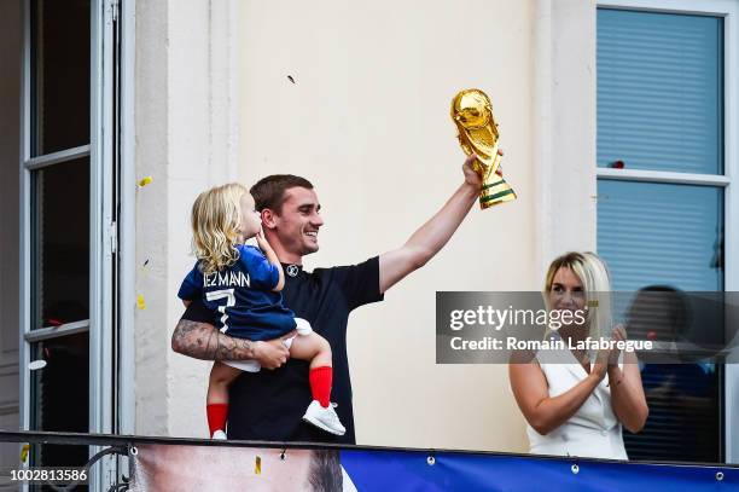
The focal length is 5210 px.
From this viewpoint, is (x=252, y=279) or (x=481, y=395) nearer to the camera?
(x=252, y=279)

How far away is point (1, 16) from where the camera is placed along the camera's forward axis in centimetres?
2219

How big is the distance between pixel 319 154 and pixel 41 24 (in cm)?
122

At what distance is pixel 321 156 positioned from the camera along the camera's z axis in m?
20.2

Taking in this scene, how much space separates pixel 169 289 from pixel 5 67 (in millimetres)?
3264

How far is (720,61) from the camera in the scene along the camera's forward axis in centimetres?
2150

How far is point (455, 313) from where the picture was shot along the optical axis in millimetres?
20357

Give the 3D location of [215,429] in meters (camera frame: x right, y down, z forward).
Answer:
(-0.52, 0.62, 17.69)

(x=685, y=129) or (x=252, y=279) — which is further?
(x=685, y=129)

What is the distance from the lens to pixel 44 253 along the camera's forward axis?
20218 mm

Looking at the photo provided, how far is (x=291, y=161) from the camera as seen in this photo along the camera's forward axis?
2003 cm

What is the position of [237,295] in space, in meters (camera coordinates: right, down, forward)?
(-0.44, 0.17, 17.38)

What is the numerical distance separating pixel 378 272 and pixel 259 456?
5.04 feet

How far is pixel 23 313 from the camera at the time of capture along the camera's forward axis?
20140 millimetres

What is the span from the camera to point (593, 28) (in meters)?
21.0

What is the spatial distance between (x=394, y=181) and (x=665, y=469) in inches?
118

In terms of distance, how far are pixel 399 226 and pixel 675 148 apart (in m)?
1.51

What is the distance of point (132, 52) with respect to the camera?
19629 mm

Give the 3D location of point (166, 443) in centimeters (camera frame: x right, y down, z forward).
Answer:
(-66, 64, 1693)

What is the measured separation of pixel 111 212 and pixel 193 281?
1.93 metres
